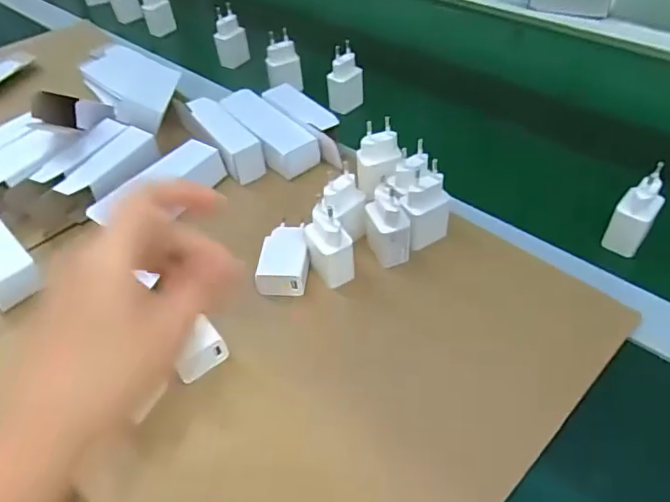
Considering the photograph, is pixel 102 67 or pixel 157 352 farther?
pixel 102 67

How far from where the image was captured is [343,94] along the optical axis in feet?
2.068

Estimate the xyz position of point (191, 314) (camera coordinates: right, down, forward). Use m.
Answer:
(-0.063, 0.028, 0.228)

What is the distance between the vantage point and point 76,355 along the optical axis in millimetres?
197

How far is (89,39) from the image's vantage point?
0.774 meters

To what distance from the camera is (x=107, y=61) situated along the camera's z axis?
68.8cm

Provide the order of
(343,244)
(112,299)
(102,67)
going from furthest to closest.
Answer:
(102,67)
(343,244)
(112,299)

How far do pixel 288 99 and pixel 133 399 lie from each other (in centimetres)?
43.1

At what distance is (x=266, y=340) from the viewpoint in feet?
1.326

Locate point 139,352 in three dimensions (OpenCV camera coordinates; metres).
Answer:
(-0.080, 0.042, 0.211)

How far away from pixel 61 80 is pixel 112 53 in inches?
4.11

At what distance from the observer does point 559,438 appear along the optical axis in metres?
0.336

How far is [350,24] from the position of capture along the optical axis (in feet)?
4.331

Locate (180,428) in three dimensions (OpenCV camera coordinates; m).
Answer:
(-0.105, 0.121, 0.349)

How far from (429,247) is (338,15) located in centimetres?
106.3

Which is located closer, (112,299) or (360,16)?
(112,299)

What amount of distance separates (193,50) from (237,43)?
65.3 cm

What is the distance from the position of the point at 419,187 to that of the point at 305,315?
0.140m

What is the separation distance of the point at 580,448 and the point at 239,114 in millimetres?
440

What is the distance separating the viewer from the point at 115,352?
205mm

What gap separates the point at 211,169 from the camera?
529 mm

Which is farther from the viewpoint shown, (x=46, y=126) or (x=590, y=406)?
(x=46, y=126)

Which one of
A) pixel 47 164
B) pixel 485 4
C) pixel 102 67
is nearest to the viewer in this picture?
pixel 47 164
